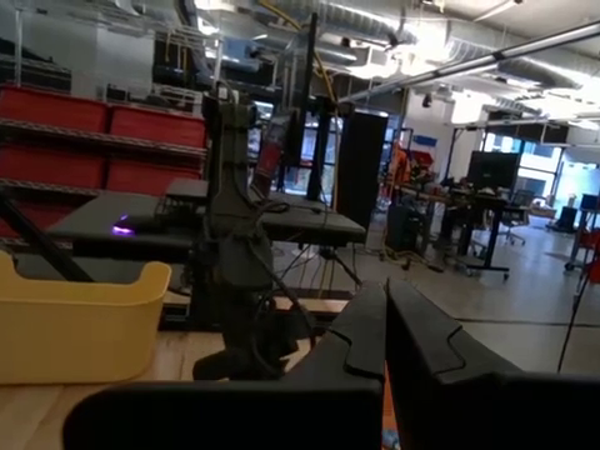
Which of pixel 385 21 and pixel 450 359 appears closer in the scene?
pixel 450 359

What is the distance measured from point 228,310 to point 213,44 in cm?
517.6

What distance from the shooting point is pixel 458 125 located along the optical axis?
5.463m

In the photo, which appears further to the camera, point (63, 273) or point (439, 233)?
point (439, 233)

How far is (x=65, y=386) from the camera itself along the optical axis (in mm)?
530

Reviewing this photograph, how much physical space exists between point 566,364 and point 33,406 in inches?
120.03

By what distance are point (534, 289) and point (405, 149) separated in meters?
2.406

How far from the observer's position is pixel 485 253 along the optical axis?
4597 millimetres

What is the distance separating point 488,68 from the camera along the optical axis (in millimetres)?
4670

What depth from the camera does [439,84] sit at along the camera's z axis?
17.909 feet

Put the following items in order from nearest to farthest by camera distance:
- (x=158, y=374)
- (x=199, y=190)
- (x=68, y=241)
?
(x=158, y=374), (x=68, y=241), (x=199, y=190)

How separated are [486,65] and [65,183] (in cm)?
439.0

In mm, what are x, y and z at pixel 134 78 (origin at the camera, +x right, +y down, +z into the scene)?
(-1869, -1669, 4788)

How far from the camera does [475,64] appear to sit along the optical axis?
4.590 m

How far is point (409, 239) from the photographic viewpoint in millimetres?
4982

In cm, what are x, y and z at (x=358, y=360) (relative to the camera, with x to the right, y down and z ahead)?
(0.9, 2.1, 6.3)

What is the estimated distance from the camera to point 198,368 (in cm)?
42.8

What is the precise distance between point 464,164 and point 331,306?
5.218 meters

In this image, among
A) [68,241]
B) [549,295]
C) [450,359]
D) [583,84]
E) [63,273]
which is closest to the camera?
[450,359]

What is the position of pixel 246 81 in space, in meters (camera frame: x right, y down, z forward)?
(-0.685, -1.885, 5.436)

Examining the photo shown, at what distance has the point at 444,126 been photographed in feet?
18.236

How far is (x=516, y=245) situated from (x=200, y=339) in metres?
5.905
